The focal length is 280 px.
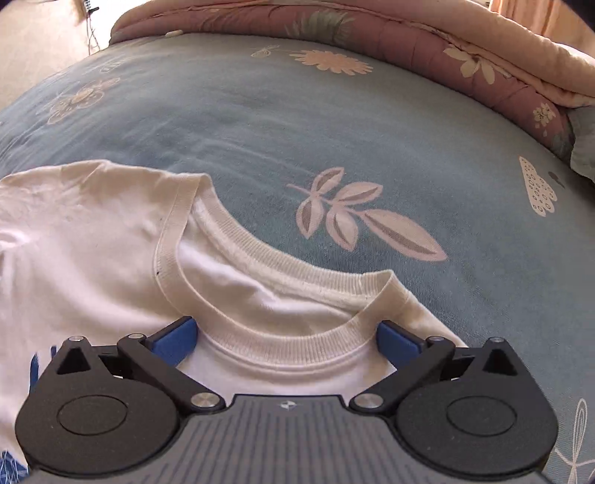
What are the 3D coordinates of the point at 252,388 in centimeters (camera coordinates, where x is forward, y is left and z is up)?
(12.3, 1.7, -6.4)

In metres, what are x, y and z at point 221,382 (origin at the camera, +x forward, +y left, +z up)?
(0.125, 0.033, -0.063)

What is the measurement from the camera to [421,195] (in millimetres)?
207

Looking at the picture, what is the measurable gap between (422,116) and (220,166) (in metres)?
0.272

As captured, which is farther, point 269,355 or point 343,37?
point 343,37

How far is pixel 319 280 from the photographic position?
15.9 centimetres

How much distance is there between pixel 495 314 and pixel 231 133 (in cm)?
27.6

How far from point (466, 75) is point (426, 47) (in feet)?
0.331

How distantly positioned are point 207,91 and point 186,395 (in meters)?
0.363

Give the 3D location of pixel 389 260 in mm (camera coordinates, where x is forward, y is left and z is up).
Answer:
(170, -65, -3)

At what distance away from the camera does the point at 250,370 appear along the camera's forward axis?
0.421ft

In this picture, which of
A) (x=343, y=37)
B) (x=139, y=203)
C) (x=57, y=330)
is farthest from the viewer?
(x=343, y=37)

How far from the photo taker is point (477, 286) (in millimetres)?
161

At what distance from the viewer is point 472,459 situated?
32 millimetres

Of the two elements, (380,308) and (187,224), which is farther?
(187,224)

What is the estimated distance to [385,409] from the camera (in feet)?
0.178

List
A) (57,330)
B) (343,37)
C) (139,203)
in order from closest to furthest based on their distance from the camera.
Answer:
1. (57,330)
2. (139,203)
3. (343,37)

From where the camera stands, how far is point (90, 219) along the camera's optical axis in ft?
0.602

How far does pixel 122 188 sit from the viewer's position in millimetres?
199

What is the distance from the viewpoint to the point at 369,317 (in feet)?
0.469

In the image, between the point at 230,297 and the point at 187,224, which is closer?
the point at 230,297

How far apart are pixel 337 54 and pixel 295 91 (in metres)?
0.248

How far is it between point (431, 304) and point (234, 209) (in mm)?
146
